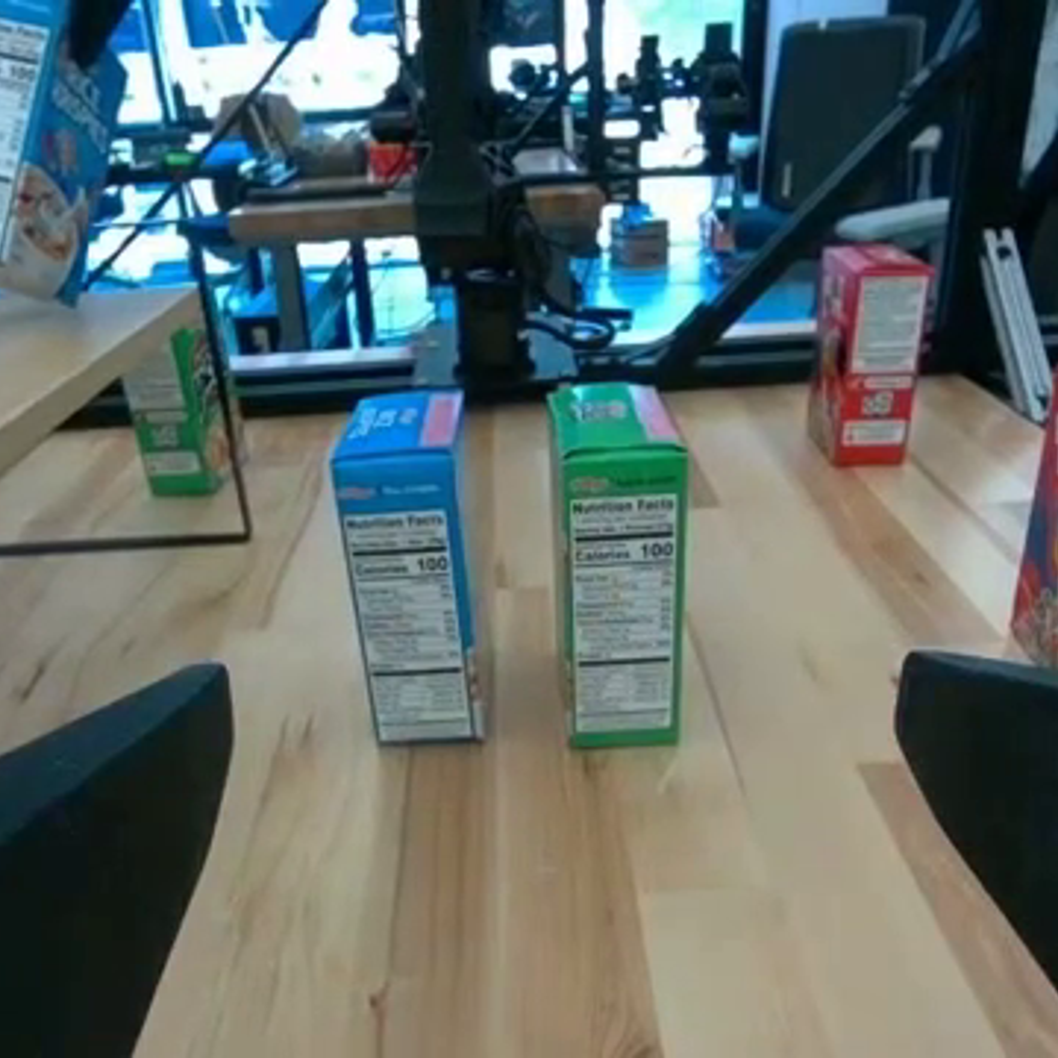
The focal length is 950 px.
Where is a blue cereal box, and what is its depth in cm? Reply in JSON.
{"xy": [395, 454], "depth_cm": 33.7}
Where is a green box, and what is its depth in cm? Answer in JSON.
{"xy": [618, 468], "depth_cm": 32.5}
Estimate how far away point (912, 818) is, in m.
0.34
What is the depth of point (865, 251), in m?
0.60
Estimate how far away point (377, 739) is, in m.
0.40
